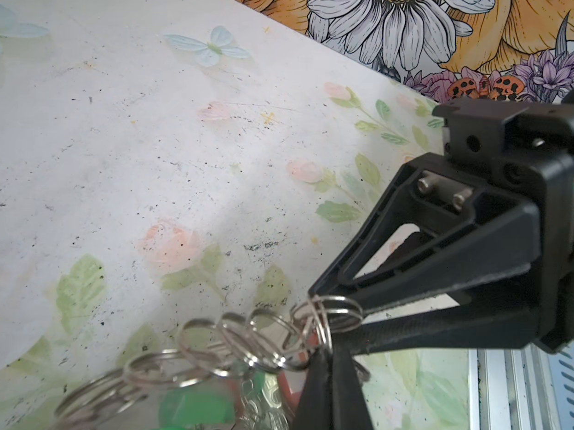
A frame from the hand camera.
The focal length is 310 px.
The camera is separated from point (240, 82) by 0.43 m.
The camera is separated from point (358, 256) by 0.12 m.
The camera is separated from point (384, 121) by 0.46 m.
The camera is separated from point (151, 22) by 0.47 m.
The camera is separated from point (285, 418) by 0.22 m.
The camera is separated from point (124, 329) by 0.24 m.
